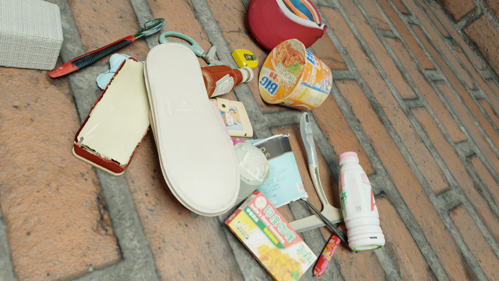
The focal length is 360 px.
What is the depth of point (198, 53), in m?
0.75
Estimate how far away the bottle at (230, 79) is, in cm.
72.7
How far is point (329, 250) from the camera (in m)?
0.69
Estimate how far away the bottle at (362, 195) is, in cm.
72.2
